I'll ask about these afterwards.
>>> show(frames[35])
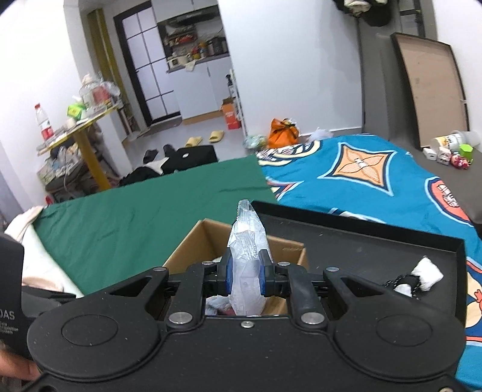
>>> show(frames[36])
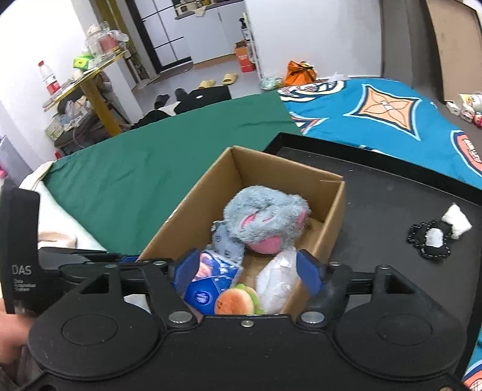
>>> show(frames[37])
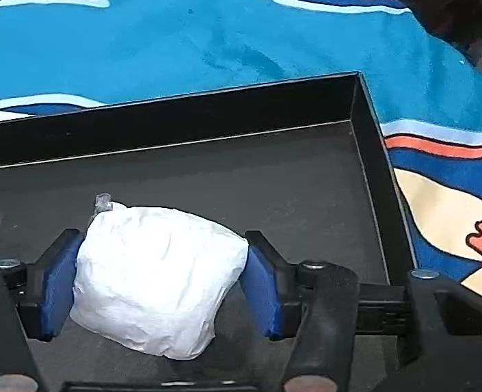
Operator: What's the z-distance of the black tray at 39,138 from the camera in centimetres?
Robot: That's 24.0 centimeters.
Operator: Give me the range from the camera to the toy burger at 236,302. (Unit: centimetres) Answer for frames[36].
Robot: I'd estimate 20.6 centimeters.
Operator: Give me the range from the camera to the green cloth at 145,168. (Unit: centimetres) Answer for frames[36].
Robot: Maybe 51.0 centimeters.
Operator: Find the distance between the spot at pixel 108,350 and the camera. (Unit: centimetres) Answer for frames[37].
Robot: Roughly 20.3 centimeters from the viewpoint.
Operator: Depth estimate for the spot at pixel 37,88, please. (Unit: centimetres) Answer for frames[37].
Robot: It's roughly 29.5 centimeters from the lens.
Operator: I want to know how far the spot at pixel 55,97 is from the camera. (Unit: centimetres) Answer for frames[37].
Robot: It's roughly 28.8 centimeters from the lens.
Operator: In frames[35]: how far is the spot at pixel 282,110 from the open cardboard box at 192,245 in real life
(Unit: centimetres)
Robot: 139.1 centimeters or so.
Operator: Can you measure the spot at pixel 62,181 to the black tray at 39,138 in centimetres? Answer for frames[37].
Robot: I'd say 2.5 centimeters.
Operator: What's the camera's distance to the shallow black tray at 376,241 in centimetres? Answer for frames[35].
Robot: It's about 32.4 centimeters away.
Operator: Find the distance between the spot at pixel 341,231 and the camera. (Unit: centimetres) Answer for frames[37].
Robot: Looks like 22.3 centimeters.
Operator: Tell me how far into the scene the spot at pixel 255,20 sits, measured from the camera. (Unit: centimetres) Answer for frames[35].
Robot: That's 109.5 centimeters.
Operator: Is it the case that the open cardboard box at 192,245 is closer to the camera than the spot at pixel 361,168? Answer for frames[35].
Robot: Yes
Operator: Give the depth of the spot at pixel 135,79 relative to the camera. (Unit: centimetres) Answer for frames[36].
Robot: Estimated at 254.9 centimeters.
